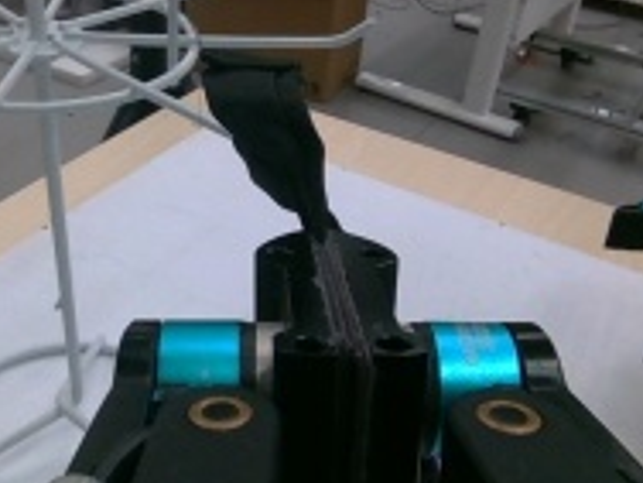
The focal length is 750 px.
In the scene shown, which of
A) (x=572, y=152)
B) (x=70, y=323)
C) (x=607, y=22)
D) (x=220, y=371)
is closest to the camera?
(x=220, y=371)

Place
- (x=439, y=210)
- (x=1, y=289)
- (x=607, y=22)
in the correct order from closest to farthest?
(x=1, y=289)
(x=439, y=210)
(x=607, y=22)

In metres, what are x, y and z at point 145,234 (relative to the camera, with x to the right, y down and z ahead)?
(-0.119, -0.005, 0.492)

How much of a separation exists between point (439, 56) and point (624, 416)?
7.443 feet

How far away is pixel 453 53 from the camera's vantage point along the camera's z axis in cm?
258.3

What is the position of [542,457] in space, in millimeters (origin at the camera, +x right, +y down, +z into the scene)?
(19, 19, 67)

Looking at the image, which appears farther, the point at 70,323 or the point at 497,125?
the point at 497,125

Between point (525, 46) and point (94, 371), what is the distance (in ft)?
8.08

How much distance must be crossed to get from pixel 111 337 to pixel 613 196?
1.72 metres

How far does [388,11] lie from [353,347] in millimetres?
2924

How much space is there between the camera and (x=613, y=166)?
2044mm

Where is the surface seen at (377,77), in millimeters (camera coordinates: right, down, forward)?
(166, -504, 2325)

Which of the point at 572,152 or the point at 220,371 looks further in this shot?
the point at 572,152

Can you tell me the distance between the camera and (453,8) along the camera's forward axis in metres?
2.95

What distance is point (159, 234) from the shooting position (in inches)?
19.42

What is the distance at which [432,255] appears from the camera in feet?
1.68

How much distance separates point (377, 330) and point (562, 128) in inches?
87.86

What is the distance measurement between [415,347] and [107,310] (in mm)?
373

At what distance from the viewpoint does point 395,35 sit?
267.3 cm

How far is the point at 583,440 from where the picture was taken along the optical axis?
2.76 inches

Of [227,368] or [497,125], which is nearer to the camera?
[227,368]

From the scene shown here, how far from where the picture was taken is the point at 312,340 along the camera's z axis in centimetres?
8.5

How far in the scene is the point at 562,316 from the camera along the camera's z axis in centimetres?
47.3
